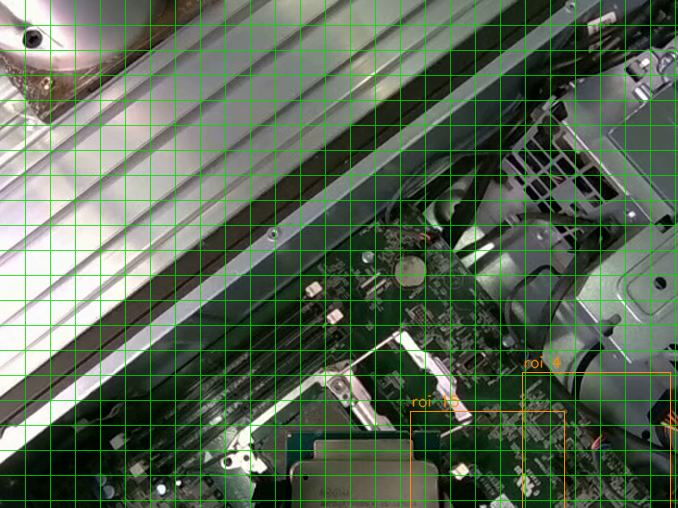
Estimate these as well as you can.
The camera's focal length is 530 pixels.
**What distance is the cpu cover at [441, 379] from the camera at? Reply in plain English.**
The camera sees the cpu cover at [441, 379] at a depth of 27.6 cm.

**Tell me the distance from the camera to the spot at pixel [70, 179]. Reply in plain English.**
The range from the camera to the spot at pixel [70, 179] is 37.4 cm.

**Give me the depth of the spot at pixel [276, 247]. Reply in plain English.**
In this image, the depth of the spot at pixel [276, 247] is roughly 18.6 cm.

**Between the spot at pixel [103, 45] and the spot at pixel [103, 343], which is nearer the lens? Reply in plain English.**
Comparing the spot at pixel [103, 343] and the spot at pixel [103, 45], the smaller distance from the camera belongs to the spot at pixel [103, 343].

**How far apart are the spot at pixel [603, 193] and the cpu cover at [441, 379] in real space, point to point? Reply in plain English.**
The Euclidean distance from the spot at pixel [603, 193] to the cpu cover at [441, 379] measures 12.6 cm.

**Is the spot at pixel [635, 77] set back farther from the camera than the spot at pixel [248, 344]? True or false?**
false

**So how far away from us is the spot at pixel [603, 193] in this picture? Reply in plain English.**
The spot at pixel [603, 193] has a depth from the camera of 27.6 cm.

